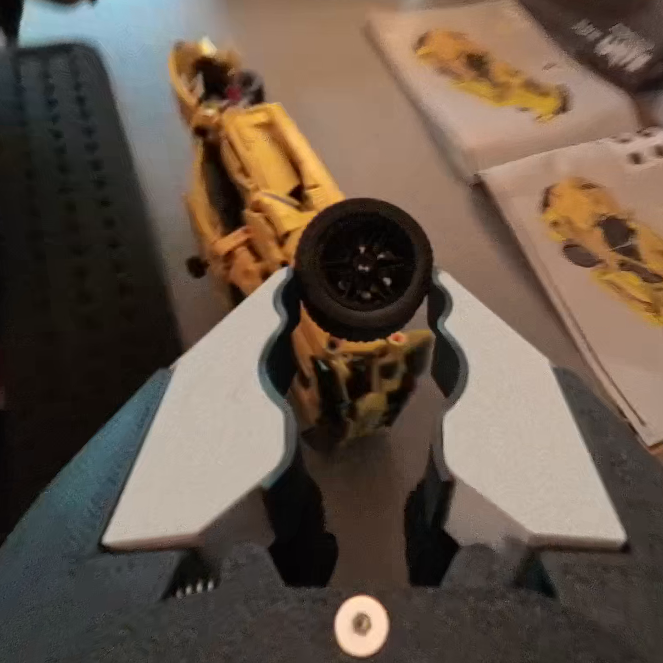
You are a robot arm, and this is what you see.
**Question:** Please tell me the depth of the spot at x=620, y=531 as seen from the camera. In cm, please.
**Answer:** About 6.0 centimetres from the camera.

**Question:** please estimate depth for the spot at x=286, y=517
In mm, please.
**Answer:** The depth is 77 millimetres.

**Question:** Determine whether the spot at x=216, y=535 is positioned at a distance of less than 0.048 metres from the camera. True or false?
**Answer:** false

